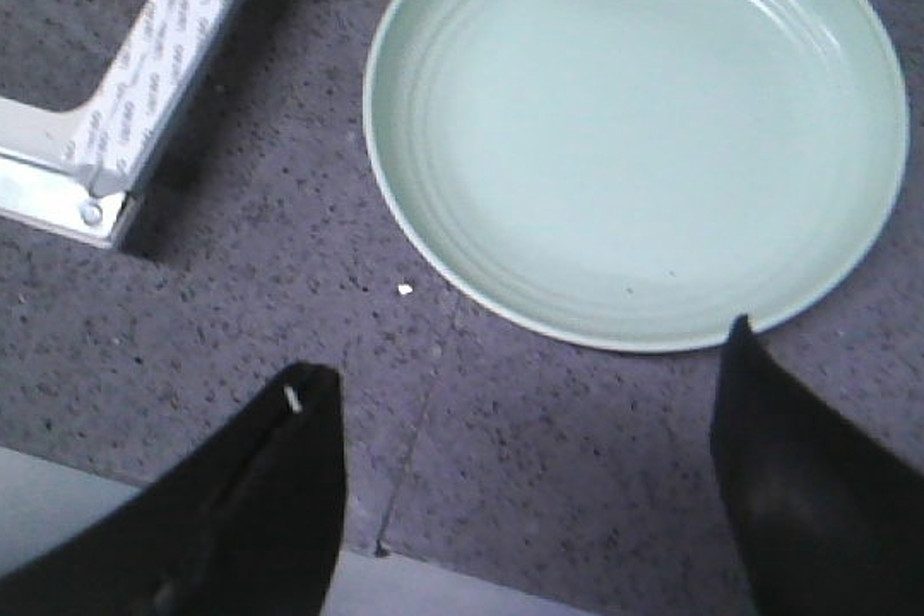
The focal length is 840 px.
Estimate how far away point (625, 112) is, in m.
0.336
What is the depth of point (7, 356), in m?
0.301
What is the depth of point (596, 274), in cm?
30.8
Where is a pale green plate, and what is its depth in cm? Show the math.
Pixel: (635, 101)
Edges: (365, 89), (906, 143)
Size in the image = √((906 − 365)² + (143 − 89)²) = 544 px
True size ≈ 19.7 cm
Distance = focal length × true size / size in the image = 840 × 19.7 / 544 = 30.4 cm
